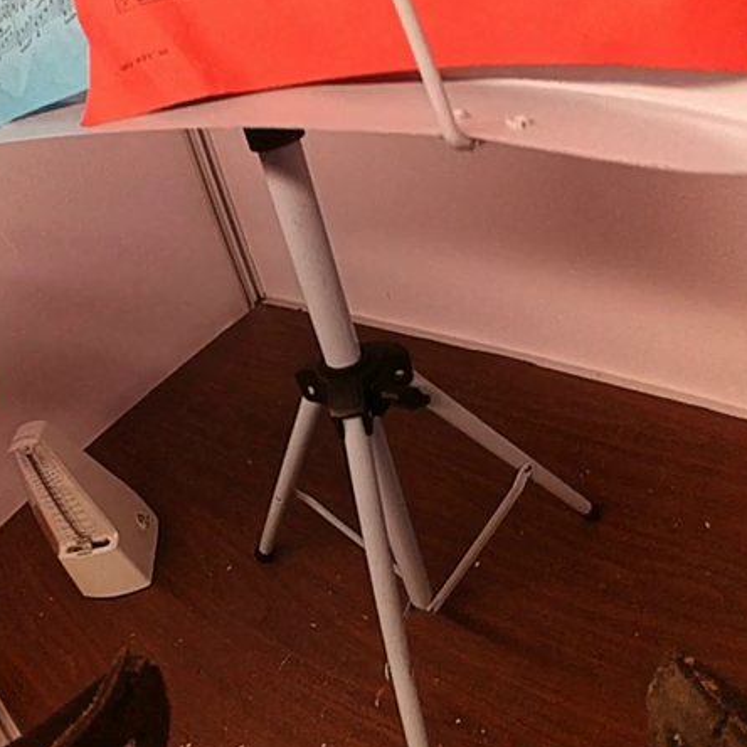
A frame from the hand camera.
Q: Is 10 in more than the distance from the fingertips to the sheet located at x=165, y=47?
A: Yes
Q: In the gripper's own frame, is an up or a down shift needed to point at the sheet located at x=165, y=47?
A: Up
